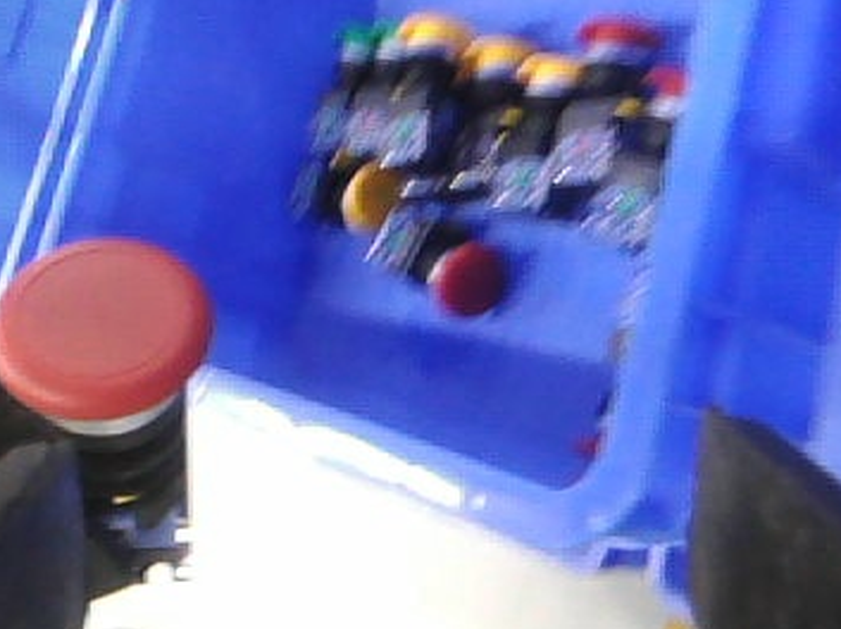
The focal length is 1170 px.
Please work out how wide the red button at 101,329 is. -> 3.9 centimeters.
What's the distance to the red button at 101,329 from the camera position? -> 20.9 centimeters.
